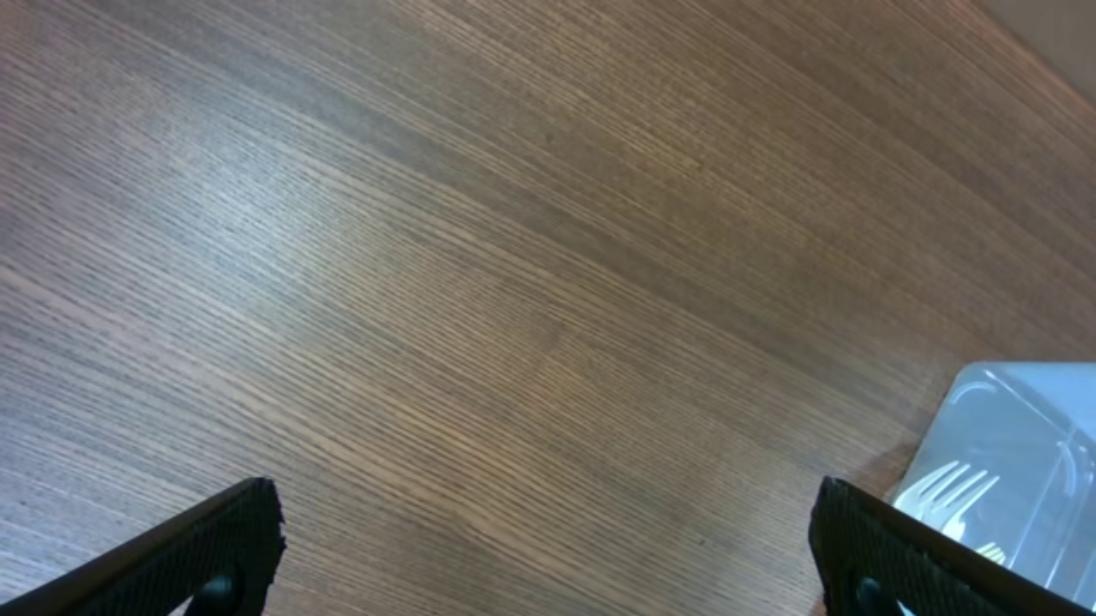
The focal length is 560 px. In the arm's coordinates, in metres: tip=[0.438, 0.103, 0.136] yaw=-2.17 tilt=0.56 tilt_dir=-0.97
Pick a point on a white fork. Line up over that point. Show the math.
White fork: at (934, 505)
Going straight down, the gripper lands at: (469, 409)
Offset right in the picture ≈ 0.246 m
Offset up in the picture ≈ -0.055 m
Picture right, in the arm's axes = (cos(yaw), sin(yaw)) = (cos(-2.17), sin(-2.17)) = (-0.564, -0.826)
Picture up, in the arm's axes = (-sin(yaw), cos(yaw)) = (0.826, -0.564)
Move = offset right × picture right + offset up × picture up = 0.246 × (-0.564, -0.826) + (-0.055) × (0.826, -0.564) = (-0.184, -0.172) m
Target = tip + move = (0.438, 0.103) + (-0.184, -0.172) = (0.254, -0.069) m
Distance to move = √((-0.184)² + (-0.172)²) = 0.252 m
Lined up before moving (within 0.02 m)? 0.252 ≥ 0.02, so no
